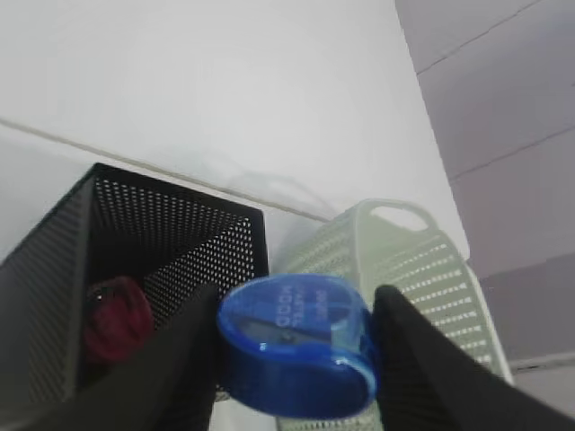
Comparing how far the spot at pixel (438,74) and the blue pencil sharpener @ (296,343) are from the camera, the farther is the spot at pixel (438,74).
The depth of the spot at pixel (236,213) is 184 millimeters.
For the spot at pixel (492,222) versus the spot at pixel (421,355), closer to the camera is the spot at pixel (421,355).
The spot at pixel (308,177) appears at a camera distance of 416 millimeters.
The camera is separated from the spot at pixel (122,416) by 64 millimeters.
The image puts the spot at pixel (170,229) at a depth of 189 millimeters.
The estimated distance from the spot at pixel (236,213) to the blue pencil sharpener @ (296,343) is 99 millimeters.
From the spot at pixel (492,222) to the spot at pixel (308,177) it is 1324 millimeters.
